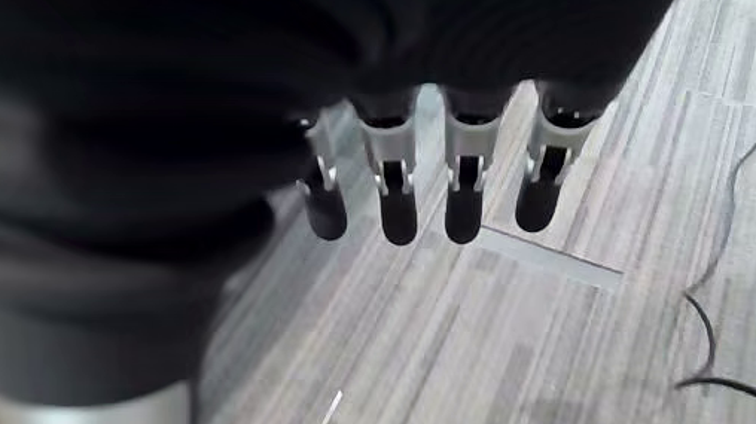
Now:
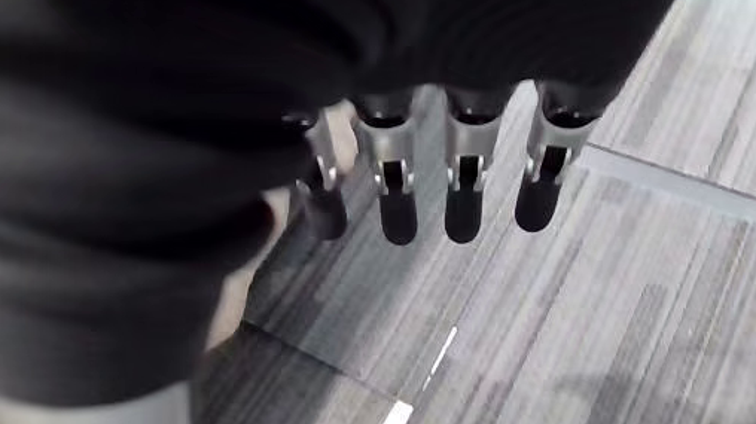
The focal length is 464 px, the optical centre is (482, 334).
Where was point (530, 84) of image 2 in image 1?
on the gripper
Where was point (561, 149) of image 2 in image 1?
on the gripper
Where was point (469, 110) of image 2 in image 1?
on the gripper
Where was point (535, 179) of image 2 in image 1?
on the gripper
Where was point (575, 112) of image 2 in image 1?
on the gripper
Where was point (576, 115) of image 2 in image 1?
on the gripper
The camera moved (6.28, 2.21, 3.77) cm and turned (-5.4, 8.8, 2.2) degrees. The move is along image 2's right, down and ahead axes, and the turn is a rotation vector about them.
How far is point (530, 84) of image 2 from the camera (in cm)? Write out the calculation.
In image 1: it moves with the camera, so can't triangulate
Estimated depth ≈ 7.5 cm
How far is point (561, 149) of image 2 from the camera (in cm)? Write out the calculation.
In image 1: it moves with the camera, so can't triangulate
Estimated depth ≈ 15.7 cm
